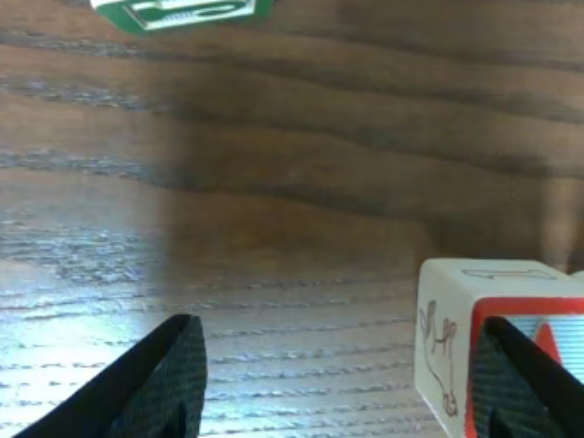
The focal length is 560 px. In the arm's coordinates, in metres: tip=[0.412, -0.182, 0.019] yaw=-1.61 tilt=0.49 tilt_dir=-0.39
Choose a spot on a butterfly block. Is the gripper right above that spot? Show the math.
Butterfly block: pixel (557, 310)
Going straight down, the gripper lands at: (306, 300)
Gap right in the picture ≈ 0.040 m
Gap up in the picture ≈ 0.006 m
Picture right, in the arm's axes = (cos(yaw), sin(yaw)) = (cos(-1.61), sin(-1.61)) = (-0.039, -0.999)
Picture up, in the arm's axes = (-sin(yaw), cos(yaw)) = (0.999, -0.039)
Move = gap right × picture right + gap up × picture up = 0.040 × (-0.039, -0.999) + 0.006 × (0.999, -0.039) = (0.004, -0.040) m
New position = tip + move = (0.412, -0.182) + (0.004, -0.040) = (0.416, -0.222) m
Length of the move = √(0.004² + (-0.040)²) = 0.040 m
Lined up (within 0.02 m)? 0.040 ≥ 0.02, so no
